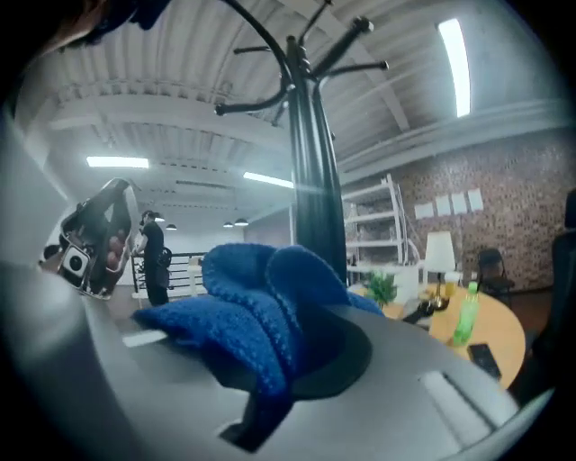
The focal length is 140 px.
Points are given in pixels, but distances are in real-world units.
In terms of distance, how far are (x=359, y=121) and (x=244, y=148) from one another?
2175 mm

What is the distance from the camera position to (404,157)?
1885 millimetres

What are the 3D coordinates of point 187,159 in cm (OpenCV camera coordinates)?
(-234.7, -152.6, 245.6)

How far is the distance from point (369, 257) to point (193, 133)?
4.03 metres

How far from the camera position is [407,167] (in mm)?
1902

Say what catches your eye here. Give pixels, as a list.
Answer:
- blue cloth [256, 306]

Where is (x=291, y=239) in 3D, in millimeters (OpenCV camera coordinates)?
(-3, 396, 4472)

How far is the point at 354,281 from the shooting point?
2752 mm

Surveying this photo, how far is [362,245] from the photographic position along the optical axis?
204.9cm

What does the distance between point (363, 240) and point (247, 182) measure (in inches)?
129.69

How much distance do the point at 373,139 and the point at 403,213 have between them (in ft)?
5.09

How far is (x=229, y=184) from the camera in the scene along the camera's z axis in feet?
11.20

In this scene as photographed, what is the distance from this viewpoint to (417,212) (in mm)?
1812

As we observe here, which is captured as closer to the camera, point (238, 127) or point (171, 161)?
point (238, 127)

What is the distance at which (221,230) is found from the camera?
5.32 metres

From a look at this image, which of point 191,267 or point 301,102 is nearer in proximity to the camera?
point 301,102

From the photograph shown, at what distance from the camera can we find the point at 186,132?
1710 mm

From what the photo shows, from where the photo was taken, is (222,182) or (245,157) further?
(222,182)
